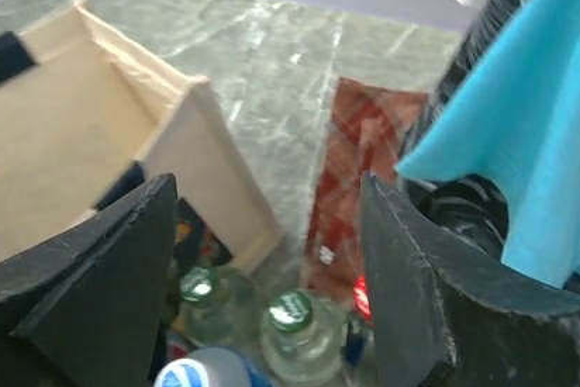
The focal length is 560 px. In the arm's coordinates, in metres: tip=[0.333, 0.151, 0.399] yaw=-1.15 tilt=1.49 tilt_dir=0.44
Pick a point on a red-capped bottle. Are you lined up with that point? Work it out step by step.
Red-capped bottle: at (361, 368)
Spot straight below the gripper: (348, 361)
Gap right in the picture ≈ 0.007 m
Gap up in the picture ≈ -0.003 m
Picture right, in the arm's axes = (cos(yaw), sin(yaw)) = (cos(-1.15), sin(-1.15)) = (0.408, -0.913)
Picture up, in the arm's axes = (-sin(yaw), cos(yaw)) = (0.913, 0.408)
Move = gap right · picture right + gap up · picture up = 0.007 · (0.408, -0.913) + (-0.003) · (0.913, 0.408) = (0.000, -0.008) m
Target = tip + move = (0.333, 0.151) + (0.000, -0.008) = (0.333, 0.143) m
Distance to move = √(0.000² + (-0.008)²) = 0.008 m
Lined up (within 0.02 m)? 0.008 < 0.02, so yes
